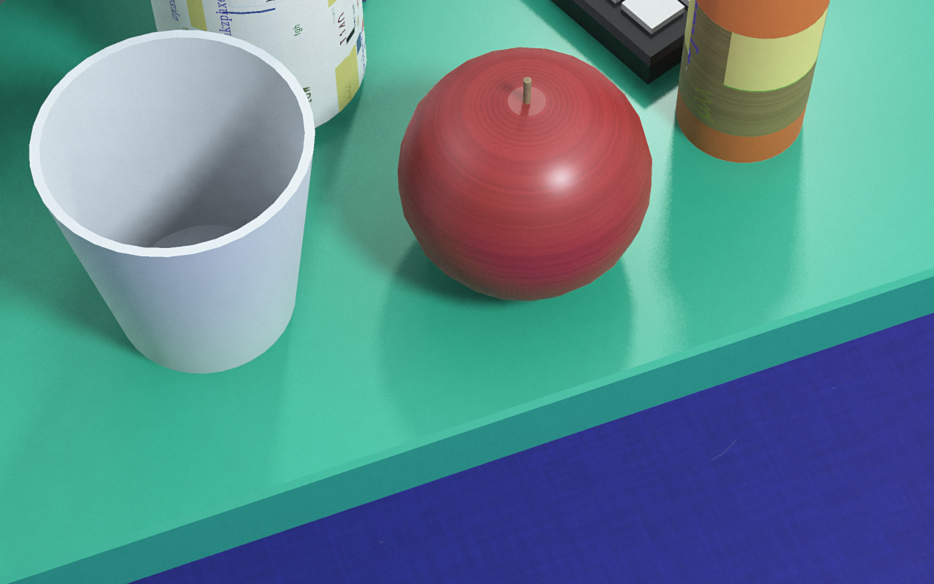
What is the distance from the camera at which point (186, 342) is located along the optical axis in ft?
2.027

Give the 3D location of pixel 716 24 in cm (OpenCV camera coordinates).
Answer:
(8.1, -8.7, 63.4)

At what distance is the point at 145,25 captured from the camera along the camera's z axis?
2.371 feet

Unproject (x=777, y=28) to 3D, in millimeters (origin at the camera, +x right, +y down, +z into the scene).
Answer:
(99, -84, 626)

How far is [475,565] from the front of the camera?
1.306 metres

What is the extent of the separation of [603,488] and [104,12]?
0.694m

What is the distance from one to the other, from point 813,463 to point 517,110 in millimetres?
795

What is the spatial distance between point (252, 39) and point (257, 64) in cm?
3.9

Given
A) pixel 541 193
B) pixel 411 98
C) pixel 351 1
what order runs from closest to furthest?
pixel 541 193
pixel 351 1
pixel 411 98

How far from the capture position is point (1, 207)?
26.69 inches

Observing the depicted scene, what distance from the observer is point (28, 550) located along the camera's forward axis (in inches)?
23.89

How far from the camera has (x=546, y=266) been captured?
2.000ft

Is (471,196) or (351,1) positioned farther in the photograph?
(351,1)

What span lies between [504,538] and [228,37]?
0.758m

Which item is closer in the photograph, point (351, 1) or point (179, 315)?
point (179, 315)

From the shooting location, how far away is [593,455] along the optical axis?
1351 mm

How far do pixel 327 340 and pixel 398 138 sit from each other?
0.285ft

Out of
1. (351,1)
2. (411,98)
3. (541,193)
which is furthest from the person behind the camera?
(411,98)

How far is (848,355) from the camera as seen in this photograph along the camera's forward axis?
4.568 feet

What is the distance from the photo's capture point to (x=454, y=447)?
2.088 feet

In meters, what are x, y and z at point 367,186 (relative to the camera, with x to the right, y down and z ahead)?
(-0.035, -0.037, 0.682)

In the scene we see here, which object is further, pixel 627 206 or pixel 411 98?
pixel 411 98

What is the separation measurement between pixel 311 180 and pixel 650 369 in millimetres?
137
